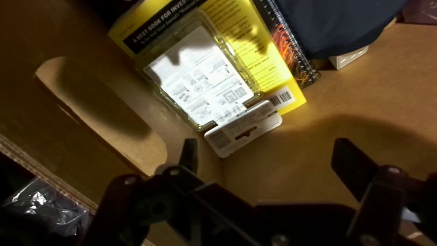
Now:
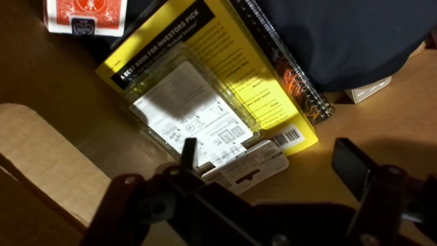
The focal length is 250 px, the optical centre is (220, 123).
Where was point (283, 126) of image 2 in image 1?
[278, 89]
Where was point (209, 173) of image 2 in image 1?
[211, 131]
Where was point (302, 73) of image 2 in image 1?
[295, 41]
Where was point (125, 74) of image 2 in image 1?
[137, 37]
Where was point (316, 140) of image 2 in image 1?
[304, 101]
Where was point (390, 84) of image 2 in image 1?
[366, 53]
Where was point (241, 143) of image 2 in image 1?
[243, 103]
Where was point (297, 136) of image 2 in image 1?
[289, 97]
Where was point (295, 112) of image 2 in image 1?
[289, 76]
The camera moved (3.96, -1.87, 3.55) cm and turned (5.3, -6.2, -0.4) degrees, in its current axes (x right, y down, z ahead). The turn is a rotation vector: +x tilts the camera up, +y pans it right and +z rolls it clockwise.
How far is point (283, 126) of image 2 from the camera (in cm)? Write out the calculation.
Match in image 1: (278, 89)
Lens distortion: small
With the camera's turn undone = (278, 89) rotated by (-5.3, 6.2, 0.4) degrees = (307, 112)
Parallax in x = 307 - 283 = 24 px
Pixels from centre = 307 - 220 = 87 px
Depth = (focal length * move right - pixels from centre * move ahead) / parallax = (250 * 3.96 - 87 * 3.55) / 24 = (990 - 308.85) / 24 = 681.15 / 24 = 28.4 cm
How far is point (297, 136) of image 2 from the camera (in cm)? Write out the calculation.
Match in image 1: (289, 97)
Lens distortion: small
With the camera's turn undone = (289, 97) rotated by (-5.3, 6.2, 0.4) degrees = (319, 120)
Parallax in x = 319 - 297 = 22 px
Pixels from centre = 319 - 220 = 99 px
Depth = (focal length * move right - pixels from centre * move ahead) / parallax = (250 * 3.96 - 99 * 3.55) / 22 = (990 - 351.45) / 22 = 638.55 / 22 = 29.0 cm
